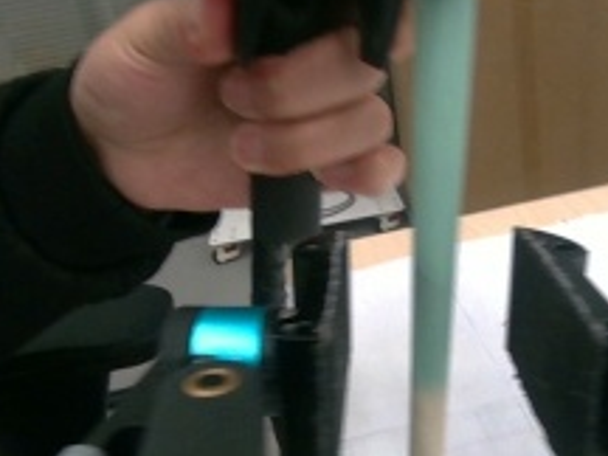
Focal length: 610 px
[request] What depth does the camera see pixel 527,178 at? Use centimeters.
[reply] I'd estimate 183.6 cm.
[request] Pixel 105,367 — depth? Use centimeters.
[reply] The camera is 39.6 cm from pixel 105,367.
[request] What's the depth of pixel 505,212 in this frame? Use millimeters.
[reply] Somewhere near 580 mm.
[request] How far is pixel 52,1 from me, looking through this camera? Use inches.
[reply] 83.4 in from the camera.
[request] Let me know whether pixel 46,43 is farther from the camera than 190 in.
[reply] no
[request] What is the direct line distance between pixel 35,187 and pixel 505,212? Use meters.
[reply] It's about 0.443 m.
